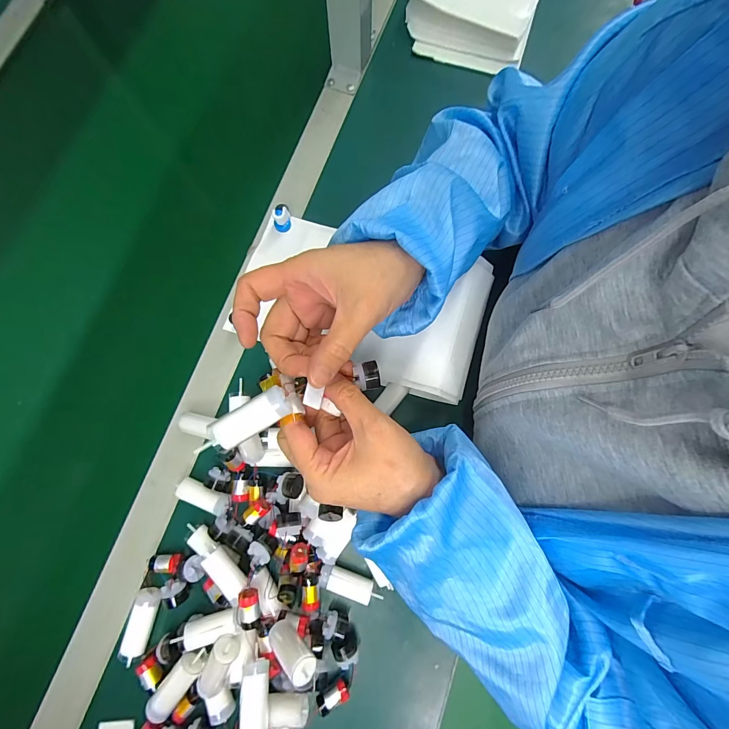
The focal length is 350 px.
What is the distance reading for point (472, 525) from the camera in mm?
216

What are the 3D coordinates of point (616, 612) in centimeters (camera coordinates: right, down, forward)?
(14.7, 14.4, 20.5)

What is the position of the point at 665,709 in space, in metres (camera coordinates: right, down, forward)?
(0.156, 0.179, 0.182)

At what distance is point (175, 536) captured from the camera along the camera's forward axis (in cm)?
33.7

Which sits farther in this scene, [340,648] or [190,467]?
[190,467]

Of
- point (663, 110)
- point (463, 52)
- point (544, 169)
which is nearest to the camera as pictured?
point (663, 110)

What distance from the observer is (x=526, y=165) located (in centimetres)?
28.9

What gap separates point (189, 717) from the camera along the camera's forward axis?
0.299 meters

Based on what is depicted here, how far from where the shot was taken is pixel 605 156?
0.205 meters

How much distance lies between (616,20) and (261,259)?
353mm

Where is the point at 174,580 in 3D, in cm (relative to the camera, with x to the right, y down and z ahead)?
(-17.6, 20.0, 32.5)

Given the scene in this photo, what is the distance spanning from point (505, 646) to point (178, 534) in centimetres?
29.1

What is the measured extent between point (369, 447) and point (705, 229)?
197 millimetres

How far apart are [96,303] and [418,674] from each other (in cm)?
82.9

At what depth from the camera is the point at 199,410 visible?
0.362 meters

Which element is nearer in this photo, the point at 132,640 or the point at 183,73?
the point at 132,640

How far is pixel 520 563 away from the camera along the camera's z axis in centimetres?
21.9

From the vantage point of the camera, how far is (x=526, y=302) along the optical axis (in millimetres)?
267

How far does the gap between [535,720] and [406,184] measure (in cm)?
36.6

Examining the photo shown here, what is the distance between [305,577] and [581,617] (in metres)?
0.210

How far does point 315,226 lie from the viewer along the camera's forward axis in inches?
15.90

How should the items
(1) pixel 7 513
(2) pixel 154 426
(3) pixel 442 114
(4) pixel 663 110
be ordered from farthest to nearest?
(2) pixel 154 426 → (1) pixel 7 513 → (3) pixel 442 114 → (4) pixel 663 110

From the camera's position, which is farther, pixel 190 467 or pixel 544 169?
pixel 190 467
